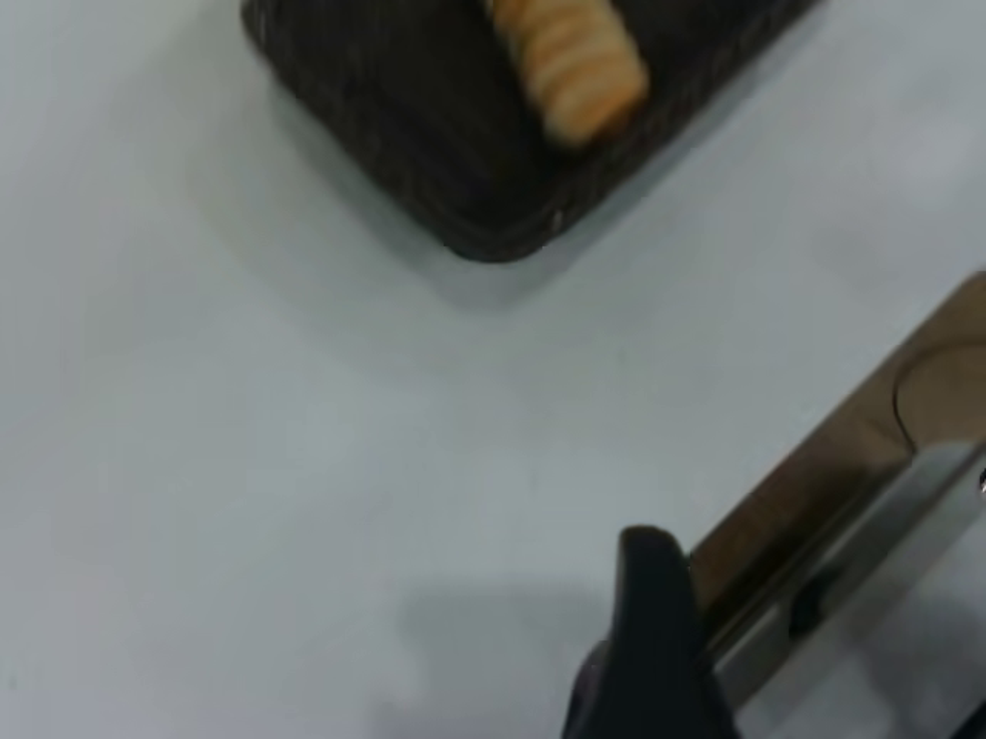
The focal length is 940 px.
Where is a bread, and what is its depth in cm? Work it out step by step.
Location: (573, 50)
Opposite edges: (522, 79), (626, 30)
Size in pixels = √((626 - 522)² + (79 - 30)²) = 115 px
True size ≈ 6.1 cm
Depth = focal length × true size / size in pixels = 940 × 6.1 / 115 = 49.9 cm
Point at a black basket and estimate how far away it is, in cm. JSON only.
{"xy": [412, 83], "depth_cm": 55.1}
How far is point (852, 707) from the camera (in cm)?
80.6
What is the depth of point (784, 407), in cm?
54.0
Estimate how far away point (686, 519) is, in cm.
52.7
